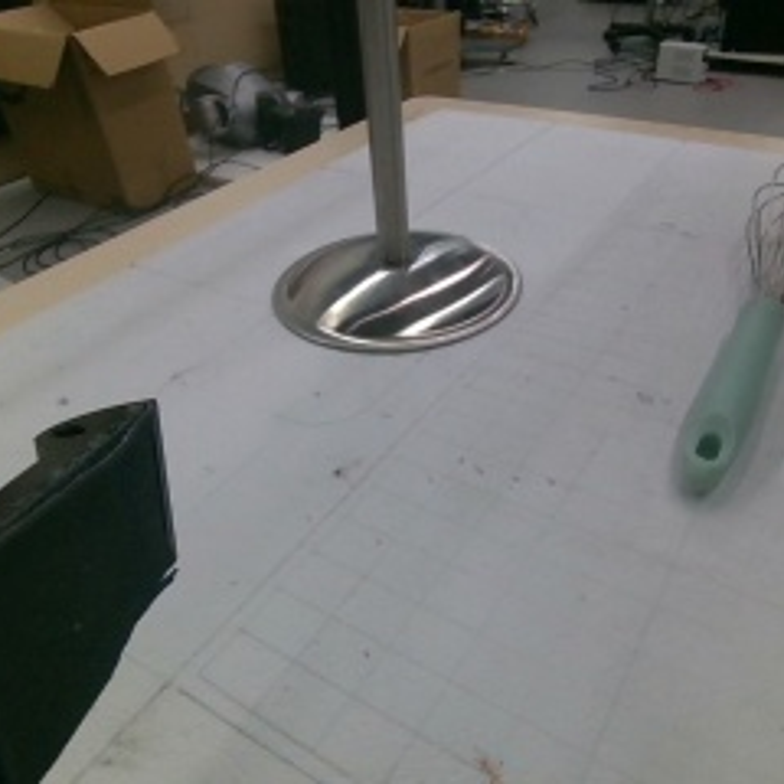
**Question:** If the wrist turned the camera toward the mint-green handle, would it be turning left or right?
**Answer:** right

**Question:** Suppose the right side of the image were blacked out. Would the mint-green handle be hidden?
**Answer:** yes

